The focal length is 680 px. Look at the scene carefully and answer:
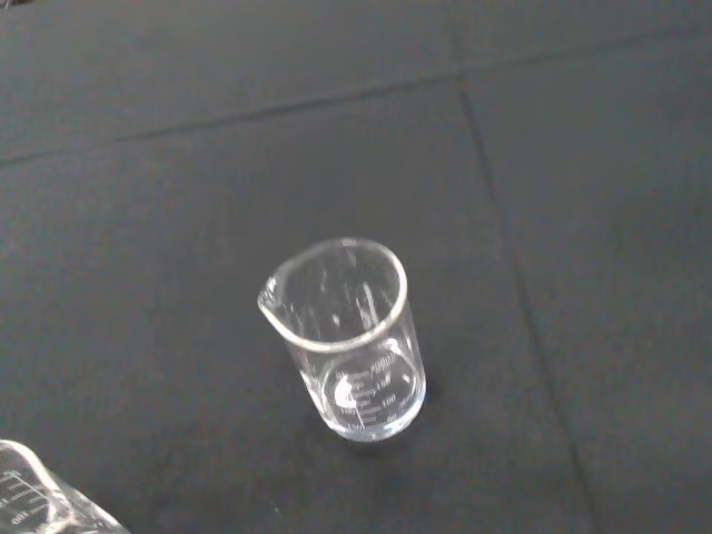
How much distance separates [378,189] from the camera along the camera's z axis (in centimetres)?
50.3

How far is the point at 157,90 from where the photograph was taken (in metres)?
0.653

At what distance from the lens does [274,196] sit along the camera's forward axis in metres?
0.520

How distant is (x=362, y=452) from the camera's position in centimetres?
36.6

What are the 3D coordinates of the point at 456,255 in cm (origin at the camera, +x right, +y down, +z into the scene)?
(6.4, -0.8, 44.6)

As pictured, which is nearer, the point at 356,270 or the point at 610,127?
the point at 356,270

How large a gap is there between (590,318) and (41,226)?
0.421 meters

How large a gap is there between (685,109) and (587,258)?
0.163m

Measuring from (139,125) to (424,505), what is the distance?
43.9cm

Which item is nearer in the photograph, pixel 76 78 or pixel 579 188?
pixel 579 188

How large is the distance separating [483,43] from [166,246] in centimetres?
32.6

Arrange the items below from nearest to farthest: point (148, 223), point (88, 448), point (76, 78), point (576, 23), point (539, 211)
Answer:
point (88, 448) → point (539, 211) → point (148, 223) → point (576, 23) → point (76, 78)

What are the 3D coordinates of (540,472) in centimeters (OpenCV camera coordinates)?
(9.0, 10.2, 34.1)

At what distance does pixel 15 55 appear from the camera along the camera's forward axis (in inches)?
29.81

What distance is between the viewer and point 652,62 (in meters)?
0.540

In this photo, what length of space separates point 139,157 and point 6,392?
23.1 cm

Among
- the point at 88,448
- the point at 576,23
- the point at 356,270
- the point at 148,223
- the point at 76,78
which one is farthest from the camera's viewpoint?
the point at 76,78

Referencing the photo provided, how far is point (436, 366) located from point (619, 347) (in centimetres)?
10.1

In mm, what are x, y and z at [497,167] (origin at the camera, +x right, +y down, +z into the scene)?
(101, -73, 494)

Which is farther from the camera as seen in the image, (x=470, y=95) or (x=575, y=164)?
(x=470, y=95)

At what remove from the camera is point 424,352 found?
1.313 feet

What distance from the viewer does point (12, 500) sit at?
1.044 ft

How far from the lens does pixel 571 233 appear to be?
1.445ft
